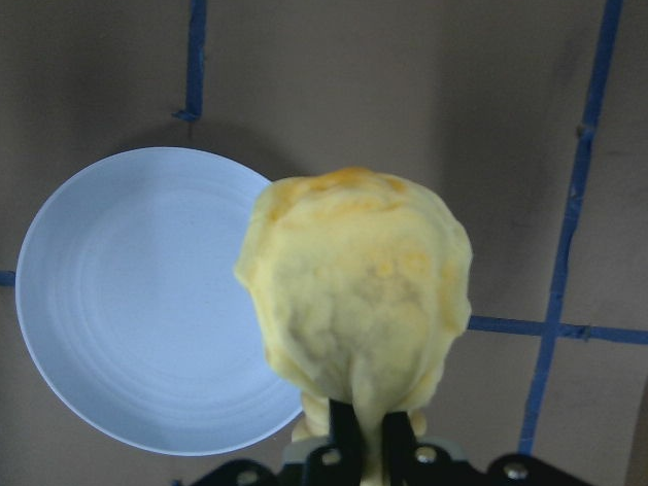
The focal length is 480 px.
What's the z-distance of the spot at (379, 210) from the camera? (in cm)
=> I'd estimate 14.9cm.
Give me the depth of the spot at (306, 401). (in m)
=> I'd estimate 0.149m.
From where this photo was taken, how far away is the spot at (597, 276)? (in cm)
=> Roughly 31.4cm.
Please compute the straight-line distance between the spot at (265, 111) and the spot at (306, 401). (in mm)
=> Around 199mm.
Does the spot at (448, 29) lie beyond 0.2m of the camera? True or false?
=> true
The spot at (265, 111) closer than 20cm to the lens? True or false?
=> false
